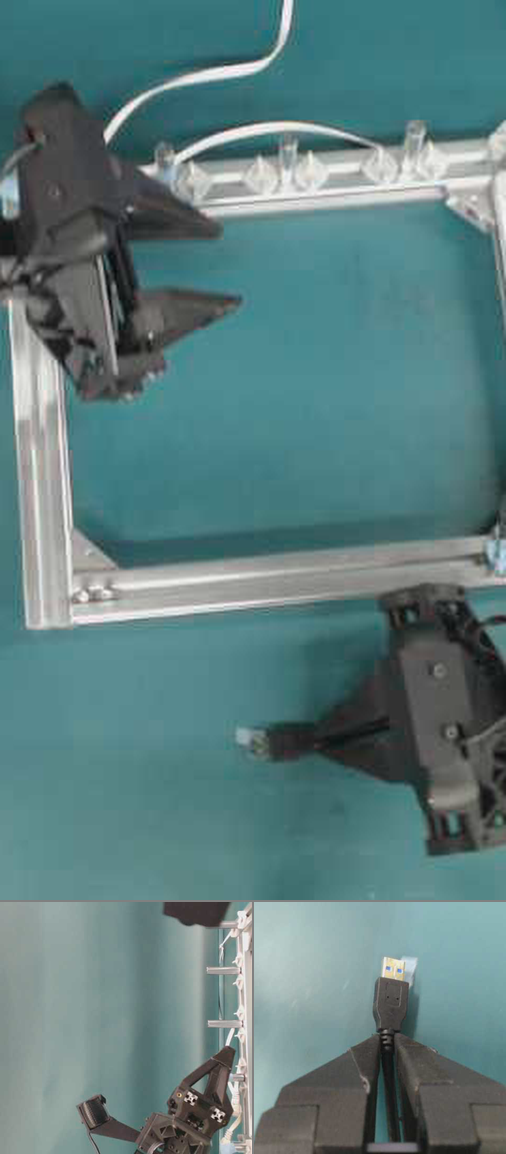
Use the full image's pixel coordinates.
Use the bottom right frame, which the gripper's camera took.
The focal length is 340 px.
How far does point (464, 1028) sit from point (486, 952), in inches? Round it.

The distance is about 2 in.

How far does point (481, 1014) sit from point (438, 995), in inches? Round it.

The distance is about 1 in.

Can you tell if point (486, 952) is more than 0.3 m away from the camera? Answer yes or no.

No.

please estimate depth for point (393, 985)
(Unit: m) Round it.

0.16 m or so.

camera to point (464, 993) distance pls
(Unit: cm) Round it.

About 18 cm.

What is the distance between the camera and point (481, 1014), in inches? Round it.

7 in or so.

